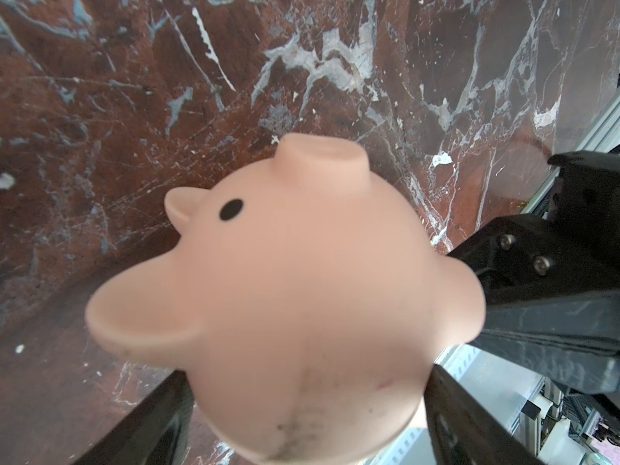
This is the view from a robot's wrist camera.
In the wrist camera image, the vertical offset of the peach piggy bank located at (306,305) from the gripper's pointing line is 0.045 meters up.
The peach piggy bank is at a depth of 0.063 meters.
